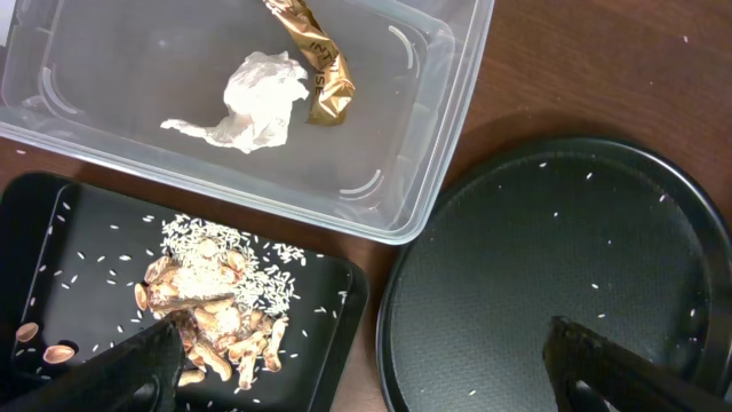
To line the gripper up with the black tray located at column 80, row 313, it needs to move 24 centimetres to the left.
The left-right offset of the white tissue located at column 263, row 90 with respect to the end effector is 7 centimetres to the left.
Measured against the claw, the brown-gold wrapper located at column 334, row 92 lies left.
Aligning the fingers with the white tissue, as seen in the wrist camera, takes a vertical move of 3 centimetres up.
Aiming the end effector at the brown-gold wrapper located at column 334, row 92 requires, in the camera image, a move up.
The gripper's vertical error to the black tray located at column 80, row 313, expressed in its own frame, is 14 centimetres down.
